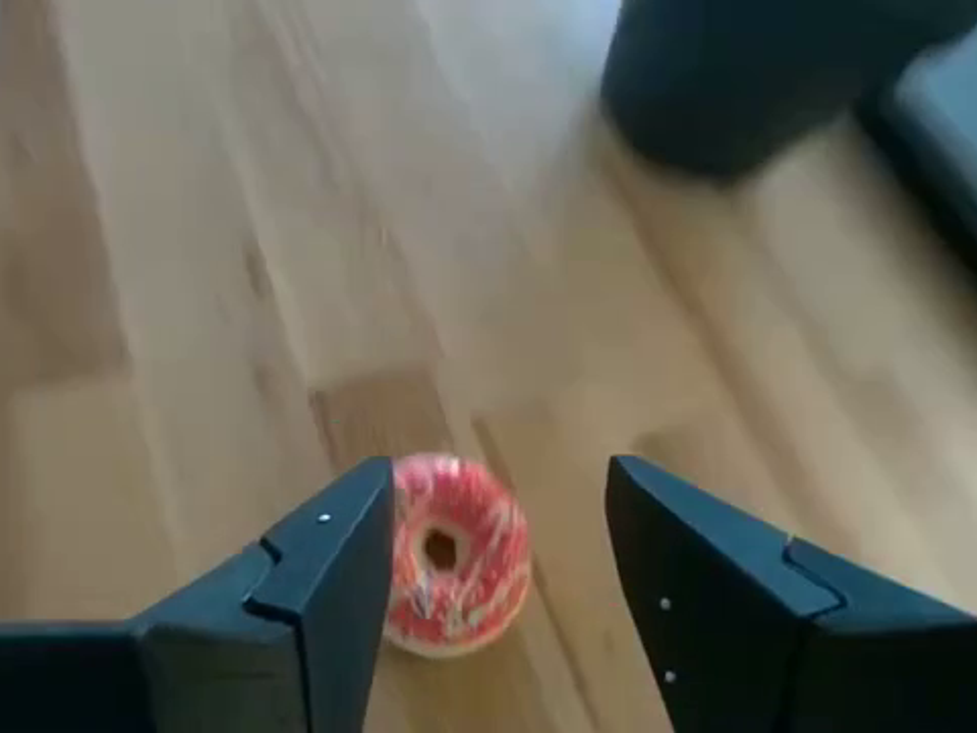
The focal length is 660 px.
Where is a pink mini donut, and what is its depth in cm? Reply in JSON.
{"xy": [463, 562], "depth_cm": 16.5}
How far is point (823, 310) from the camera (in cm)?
25.3
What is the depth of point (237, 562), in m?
0.070
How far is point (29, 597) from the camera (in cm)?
15.8
